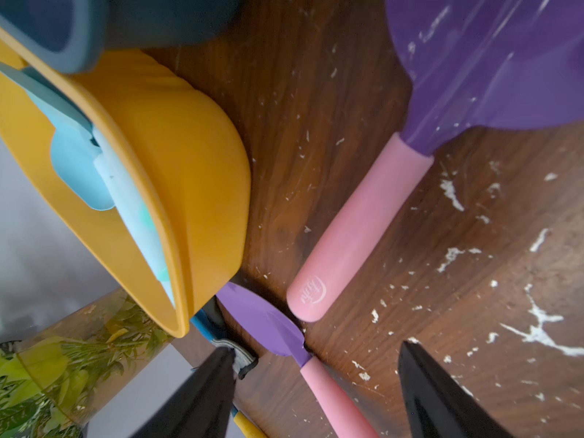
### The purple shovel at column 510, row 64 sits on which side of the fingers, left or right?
Right!

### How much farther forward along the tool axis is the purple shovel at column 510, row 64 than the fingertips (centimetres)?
Close to 1.6 centimetres.

